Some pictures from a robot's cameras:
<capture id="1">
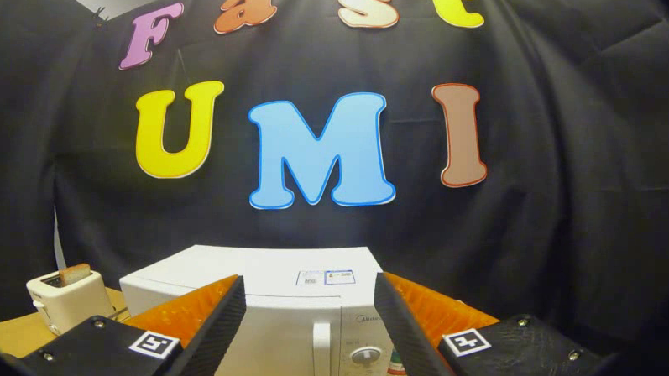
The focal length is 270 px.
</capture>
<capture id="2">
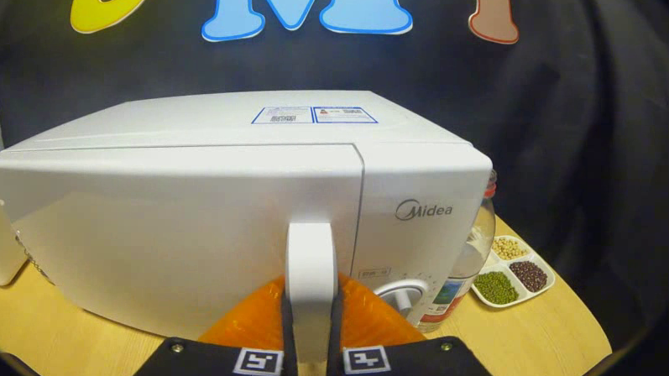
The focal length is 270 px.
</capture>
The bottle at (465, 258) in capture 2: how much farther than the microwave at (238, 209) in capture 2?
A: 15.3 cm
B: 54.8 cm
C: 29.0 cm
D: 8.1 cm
D
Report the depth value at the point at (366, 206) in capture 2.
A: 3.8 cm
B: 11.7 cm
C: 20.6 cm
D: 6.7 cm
B
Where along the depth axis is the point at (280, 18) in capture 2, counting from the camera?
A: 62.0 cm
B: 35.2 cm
B
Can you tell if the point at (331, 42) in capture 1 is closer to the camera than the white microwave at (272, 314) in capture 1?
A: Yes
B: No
B
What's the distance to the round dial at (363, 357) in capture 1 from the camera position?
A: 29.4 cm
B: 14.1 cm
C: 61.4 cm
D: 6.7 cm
A
